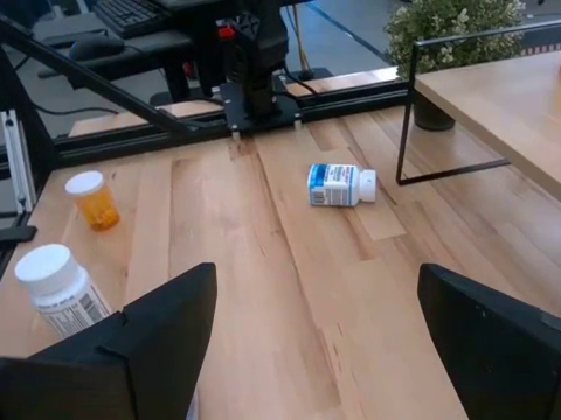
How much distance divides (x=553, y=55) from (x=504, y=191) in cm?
16.3

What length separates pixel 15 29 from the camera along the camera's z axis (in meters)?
0.506

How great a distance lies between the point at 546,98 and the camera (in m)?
0.345

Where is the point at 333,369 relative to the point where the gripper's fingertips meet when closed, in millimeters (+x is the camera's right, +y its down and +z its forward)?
(33, 116, 211)

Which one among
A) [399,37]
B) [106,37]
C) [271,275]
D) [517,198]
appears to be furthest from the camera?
[106,37]

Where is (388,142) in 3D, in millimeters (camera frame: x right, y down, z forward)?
(169, -105, 591)

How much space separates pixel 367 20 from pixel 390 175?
343.6 cm

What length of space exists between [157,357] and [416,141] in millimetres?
583

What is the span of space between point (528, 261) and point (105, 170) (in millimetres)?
587

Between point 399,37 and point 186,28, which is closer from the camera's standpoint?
point 399,37

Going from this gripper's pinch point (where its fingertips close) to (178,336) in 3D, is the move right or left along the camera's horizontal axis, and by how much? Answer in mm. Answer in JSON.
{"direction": "left", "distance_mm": 33}

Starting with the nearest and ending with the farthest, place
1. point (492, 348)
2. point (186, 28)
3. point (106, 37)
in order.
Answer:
point (492, 348), point (106, 37), point (186, 28)

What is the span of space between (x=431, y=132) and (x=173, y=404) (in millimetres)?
612

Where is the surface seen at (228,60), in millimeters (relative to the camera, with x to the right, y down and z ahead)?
(-83, -241, 613)

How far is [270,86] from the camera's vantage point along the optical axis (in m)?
0.632

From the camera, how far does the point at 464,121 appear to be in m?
0.340

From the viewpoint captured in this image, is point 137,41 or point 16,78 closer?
point 16,78

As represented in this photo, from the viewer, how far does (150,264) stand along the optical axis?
0.436 meters

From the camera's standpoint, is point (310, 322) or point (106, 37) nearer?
point (310, 322)

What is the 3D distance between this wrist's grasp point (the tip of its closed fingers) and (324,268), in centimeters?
30.2

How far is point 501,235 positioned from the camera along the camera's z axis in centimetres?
41.8

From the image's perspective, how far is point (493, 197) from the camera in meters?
0.468

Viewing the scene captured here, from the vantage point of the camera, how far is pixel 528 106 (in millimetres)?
337

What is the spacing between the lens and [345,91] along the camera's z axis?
704mm

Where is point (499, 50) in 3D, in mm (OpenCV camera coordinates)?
(272, -198, 465)

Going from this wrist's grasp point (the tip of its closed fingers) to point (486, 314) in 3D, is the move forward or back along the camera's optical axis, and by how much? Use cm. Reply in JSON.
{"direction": "back", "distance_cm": 3.4}

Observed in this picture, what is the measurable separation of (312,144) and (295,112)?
7.5cm
